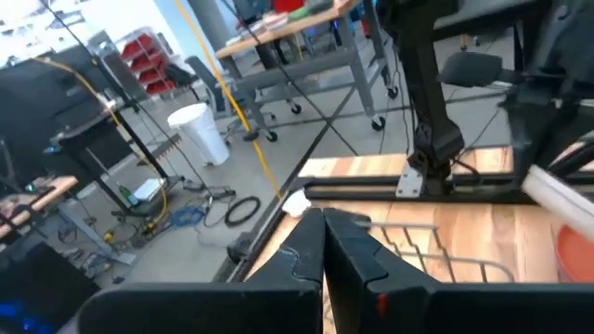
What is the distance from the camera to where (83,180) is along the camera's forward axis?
8.421ft

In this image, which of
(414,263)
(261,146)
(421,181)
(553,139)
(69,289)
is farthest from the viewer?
(261,146)

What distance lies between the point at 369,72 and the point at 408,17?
85.06 inches

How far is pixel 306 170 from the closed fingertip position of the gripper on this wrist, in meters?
0.819

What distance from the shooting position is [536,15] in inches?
29.49

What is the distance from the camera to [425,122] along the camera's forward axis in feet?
1.738

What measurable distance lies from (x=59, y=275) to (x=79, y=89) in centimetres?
138.0

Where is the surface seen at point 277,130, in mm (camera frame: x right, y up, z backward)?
(-243, 431, -3293)

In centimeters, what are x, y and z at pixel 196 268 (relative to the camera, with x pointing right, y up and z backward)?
(-68.5, -65.8, -199.2)

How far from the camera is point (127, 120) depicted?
8.780 ft

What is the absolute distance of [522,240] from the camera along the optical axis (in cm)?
48.9

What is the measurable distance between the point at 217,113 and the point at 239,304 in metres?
3.473

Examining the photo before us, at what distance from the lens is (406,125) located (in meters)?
2.334

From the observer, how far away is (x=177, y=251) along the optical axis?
2231 mm

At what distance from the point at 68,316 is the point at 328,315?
7.798 ft

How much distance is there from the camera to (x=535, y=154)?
0.260 meters

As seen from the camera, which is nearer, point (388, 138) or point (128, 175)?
point (388, 138)

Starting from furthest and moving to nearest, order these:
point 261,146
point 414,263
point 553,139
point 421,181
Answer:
1. point 261,146
2. point 421,181
3. point 414,263
4. point 553,139

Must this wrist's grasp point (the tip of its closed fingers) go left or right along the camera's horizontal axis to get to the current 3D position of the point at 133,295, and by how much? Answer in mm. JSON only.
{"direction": "left", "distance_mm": 30}

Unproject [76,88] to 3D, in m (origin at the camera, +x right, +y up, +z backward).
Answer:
(-1.732, 0.631, -2.311)

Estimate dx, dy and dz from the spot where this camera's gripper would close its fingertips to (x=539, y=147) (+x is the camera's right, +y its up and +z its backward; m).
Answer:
(0.199, 0.038, -0.149)

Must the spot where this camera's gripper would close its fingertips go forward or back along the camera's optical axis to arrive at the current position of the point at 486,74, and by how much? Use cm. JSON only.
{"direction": "forward", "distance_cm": 14.6}

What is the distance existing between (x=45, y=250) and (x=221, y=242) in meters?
1.143

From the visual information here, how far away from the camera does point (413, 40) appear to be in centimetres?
45.3

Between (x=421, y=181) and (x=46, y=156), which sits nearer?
(x=421, y=181)

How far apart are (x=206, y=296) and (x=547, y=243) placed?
0.601 meters

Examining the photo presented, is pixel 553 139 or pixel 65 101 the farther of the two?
pixel 65 101
